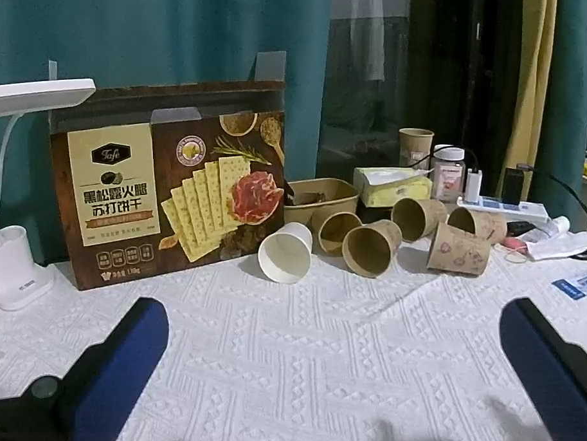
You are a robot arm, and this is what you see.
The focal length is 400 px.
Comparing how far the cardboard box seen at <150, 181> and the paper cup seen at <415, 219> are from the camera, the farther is the paper cup.
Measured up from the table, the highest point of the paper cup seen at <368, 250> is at 7 centimetres.
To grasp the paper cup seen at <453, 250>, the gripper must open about 6 centimetres.
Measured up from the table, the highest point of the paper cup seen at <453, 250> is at 7 centimetres.
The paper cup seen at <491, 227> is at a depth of 60 centimetres.
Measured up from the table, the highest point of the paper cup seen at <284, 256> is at 6 centimetres.
